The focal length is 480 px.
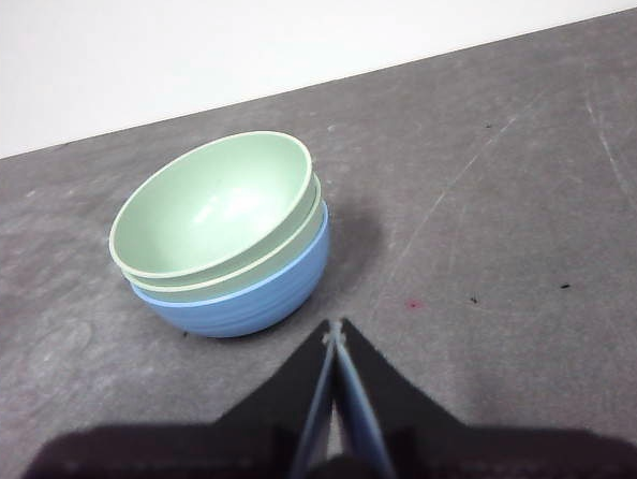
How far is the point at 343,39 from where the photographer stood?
2.306 feet

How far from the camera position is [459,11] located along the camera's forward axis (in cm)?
66.8

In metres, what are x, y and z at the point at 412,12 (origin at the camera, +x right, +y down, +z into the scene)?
(0.131, -0.318, 0.674)

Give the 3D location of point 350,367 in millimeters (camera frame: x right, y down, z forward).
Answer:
(7, 27, 100)

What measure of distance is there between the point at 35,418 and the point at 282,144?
0.771ft

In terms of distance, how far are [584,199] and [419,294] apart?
5.67 inches

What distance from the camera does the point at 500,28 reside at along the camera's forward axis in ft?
2.217

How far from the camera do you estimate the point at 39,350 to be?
37.0 centimetres

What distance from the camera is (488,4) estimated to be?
25.96 inches

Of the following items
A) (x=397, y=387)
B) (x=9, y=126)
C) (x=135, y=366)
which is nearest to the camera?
(x=397, y=387)

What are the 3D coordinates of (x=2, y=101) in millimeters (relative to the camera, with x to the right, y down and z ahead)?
(-511, -224, 802)

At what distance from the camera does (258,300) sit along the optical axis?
0.909ft

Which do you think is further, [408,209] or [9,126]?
[9,126]

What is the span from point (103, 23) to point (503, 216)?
0.653 meters

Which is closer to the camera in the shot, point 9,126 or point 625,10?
point 625,10

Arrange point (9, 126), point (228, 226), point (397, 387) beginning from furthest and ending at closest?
point (9, 126) → point (228, 226) → point (397, 387)

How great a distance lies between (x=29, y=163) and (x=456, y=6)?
0.688 m

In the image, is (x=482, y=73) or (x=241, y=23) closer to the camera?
(x=482, y=73)

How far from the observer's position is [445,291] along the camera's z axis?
1.007 ft

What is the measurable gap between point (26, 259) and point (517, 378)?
477 millimetres

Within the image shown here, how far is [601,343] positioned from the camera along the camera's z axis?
24.5 centimetres

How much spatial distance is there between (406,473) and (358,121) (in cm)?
54.1

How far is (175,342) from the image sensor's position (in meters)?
0.337
